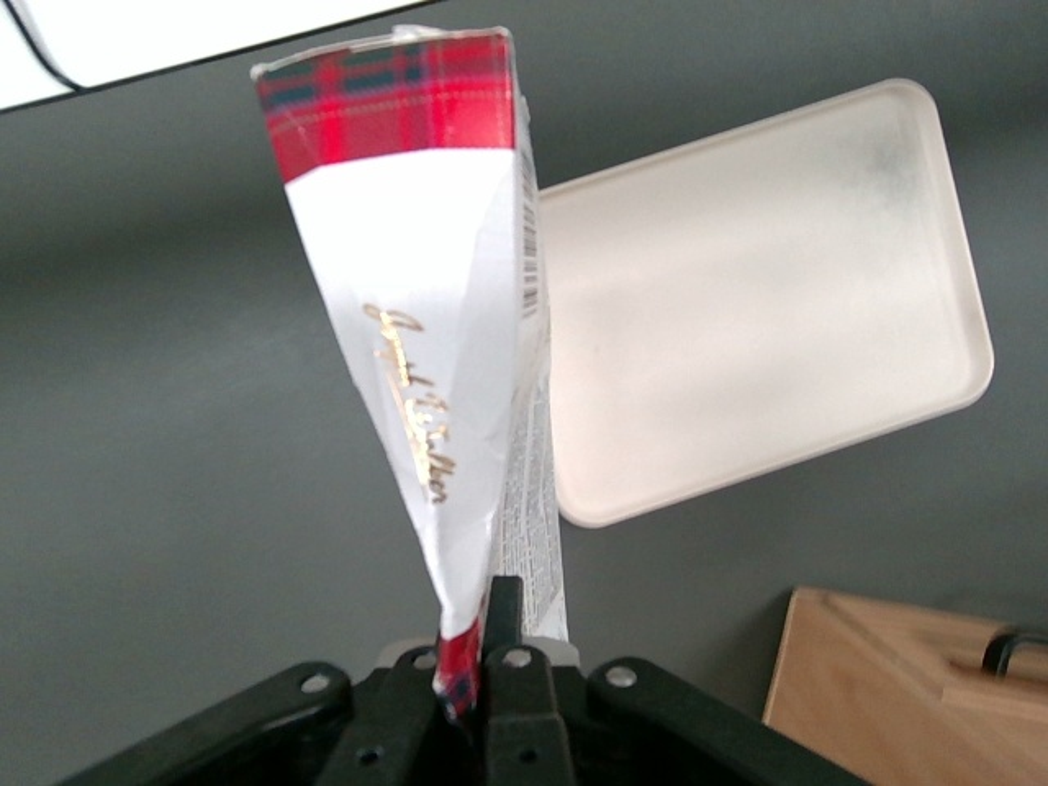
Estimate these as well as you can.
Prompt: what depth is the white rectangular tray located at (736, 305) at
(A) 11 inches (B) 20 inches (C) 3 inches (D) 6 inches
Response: B

